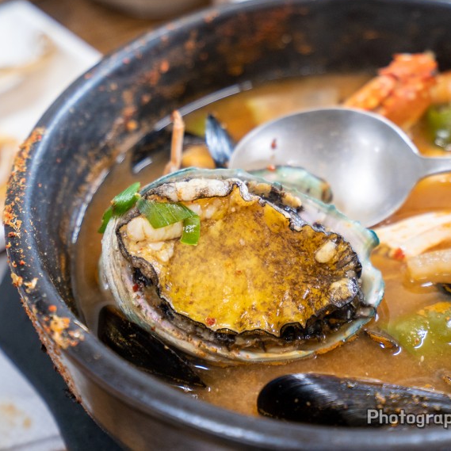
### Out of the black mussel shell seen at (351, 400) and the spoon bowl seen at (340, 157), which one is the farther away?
the spoon bowl

